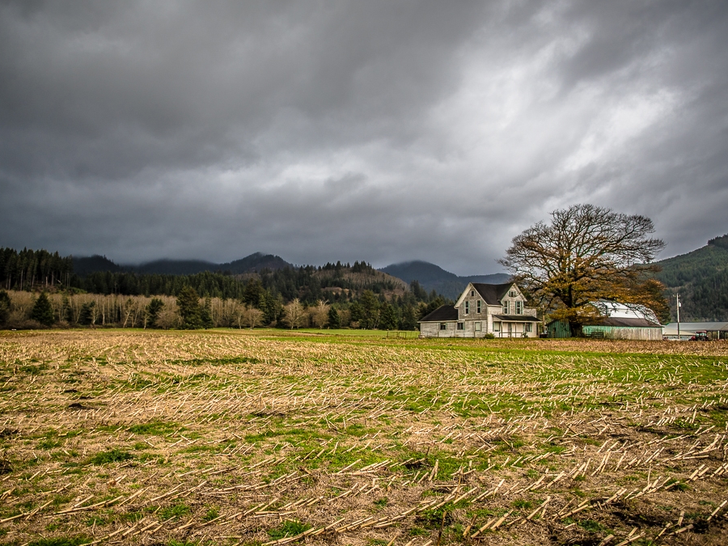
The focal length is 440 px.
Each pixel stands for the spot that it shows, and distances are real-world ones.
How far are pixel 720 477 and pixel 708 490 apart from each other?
0.76m

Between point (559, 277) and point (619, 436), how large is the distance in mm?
45461

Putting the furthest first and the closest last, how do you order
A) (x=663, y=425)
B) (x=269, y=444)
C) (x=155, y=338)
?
(x=155, y=338) > (x=663, y=425) > (x=269, y=444)

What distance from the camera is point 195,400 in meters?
11.6

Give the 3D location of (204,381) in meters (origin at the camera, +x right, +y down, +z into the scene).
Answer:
(-5.71, 3.88, 15.24)

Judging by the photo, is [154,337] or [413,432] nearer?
[413,432]

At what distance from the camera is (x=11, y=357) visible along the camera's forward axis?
66.5ft

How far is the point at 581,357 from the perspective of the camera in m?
26.8

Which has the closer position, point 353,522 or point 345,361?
point 353,522

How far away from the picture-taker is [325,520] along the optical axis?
16.1 feet

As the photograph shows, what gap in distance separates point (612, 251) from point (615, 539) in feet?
169

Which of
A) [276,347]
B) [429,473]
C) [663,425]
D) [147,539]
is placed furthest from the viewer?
[276,347]

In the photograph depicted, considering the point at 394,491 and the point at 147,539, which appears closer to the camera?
the point at 147,539

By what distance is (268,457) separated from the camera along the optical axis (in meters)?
7.09

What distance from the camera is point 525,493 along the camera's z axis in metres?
5.78

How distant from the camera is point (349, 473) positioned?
6.33 metres

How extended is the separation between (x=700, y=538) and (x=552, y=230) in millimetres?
51958

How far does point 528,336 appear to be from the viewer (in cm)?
6564

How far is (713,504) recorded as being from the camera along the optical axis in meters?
5.59

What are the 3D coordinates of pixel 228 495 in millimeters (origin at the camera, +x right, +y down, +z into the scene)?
(-1735, 2839, 5477)

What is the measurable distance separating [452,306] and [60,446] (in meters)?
72.8

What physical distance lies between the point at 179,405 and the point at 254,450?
455cm

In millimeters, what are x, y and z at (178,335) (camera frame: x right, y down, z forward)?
(-23895, 8070, 54748)
